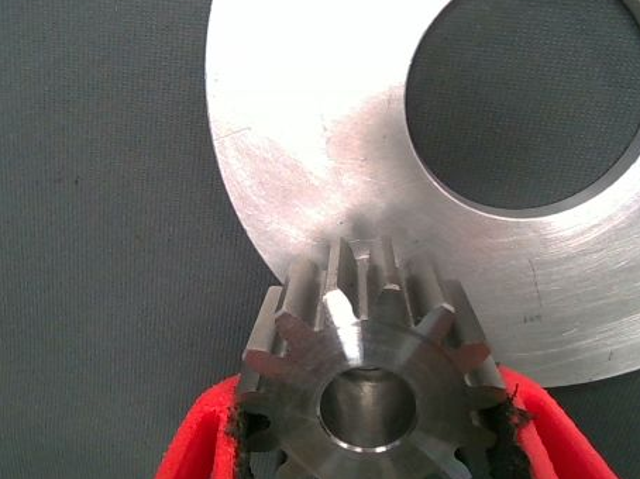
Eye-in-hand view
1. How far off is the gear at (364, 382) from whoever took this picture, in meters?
It's roughly 0.087 m from the lens.
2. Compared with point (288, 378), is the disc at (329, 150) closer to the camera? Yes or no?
No
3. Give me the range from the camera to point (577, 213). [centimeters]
Depth: 11.7 cm.
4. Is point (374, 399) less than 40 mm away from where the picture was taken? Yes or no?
No
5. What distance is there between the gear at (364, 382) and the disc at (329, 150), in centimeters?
I'd say 5.2 cm.
